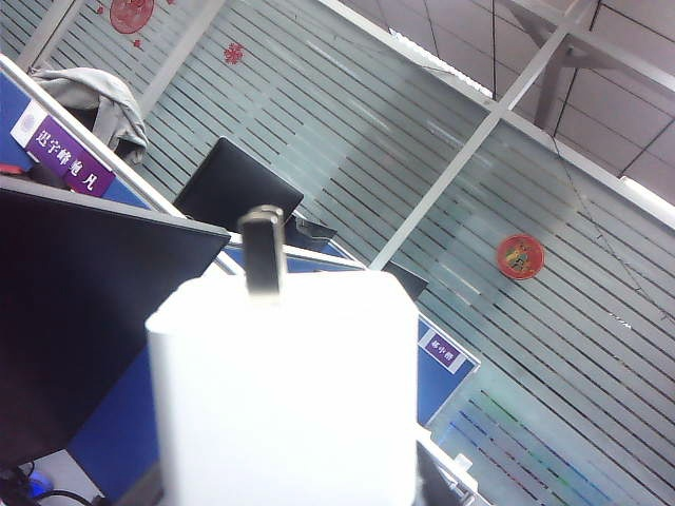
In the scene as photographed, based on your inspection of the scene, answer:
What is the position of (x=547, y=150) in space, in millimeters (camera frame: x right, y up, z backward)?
(698, 360, -1665)

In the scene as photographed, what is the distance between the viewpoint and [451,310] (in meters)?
1.689

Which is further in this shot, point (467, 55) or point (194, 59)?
point (467, 55)

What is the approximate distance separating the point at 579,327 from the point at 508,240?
1.167 ft

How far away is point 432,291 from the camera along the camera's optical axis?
172.3 centimetres

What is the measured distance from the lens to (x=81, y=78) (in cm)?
184.2

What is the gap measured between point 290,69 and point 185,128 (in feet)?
1.727

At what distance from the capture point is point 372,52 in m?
1.920

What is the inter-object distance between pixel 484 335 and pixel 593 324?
334 mm

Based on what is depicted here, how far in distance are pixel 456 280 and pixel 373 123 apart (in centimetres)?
69.2

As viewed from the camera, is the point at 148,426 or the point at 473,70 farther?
the point at 473,70

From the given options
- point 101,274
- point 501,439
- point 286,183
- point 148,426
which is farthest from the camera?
point 501,439

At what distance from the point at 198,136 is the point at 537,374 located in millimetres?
1625

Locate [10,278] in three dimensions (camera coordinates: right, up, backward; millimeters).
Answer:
(-247, -18, -352)

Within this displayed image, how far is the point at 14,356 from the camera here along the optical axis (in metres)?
0.421

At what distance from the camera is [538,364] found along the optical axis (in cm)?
156.1

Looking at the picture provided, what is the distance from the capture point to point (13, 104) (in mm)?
882

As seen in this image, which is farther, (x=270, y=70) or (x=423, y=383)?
(x=270, y=70)

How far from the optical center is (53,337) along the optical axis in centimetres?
44.2

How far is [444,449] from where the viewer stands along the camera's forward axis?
1618mm

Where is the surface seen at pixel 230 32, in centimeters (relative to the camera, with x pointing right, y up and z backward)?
(-50.8, 97.4, -211.1)

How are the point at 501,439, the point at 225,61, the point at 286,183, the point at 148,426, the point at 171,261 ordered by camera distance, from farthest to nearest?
the point at 225,61
the point at 501,439
the point at 286,183
the point at 148,426
the point at 171,261

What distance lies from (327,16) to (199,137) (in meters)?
0.740
